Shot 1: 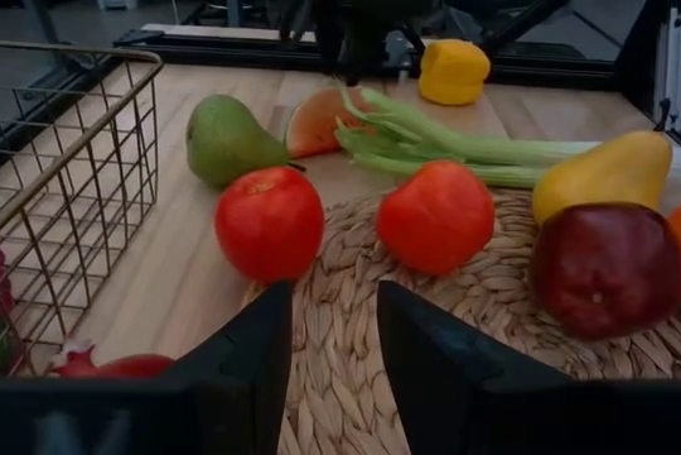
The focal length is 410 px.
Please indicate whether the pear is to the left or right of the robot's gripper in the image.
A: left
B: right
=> A
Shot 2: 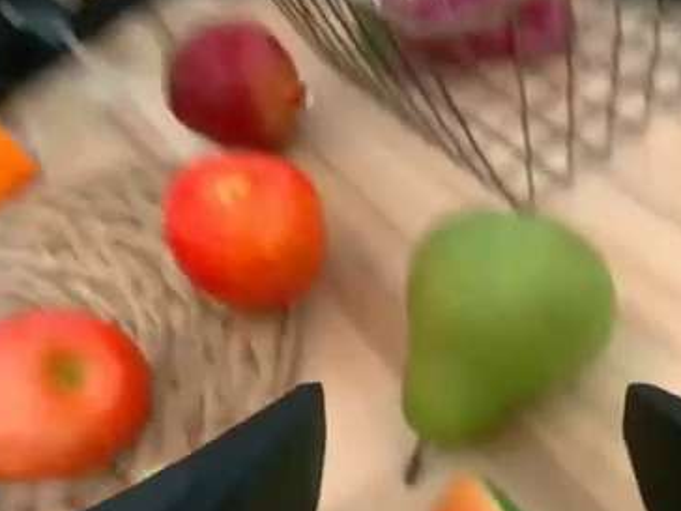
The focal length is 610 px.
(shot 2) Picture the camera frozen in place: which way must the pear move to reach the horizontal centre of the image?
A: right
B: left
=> B
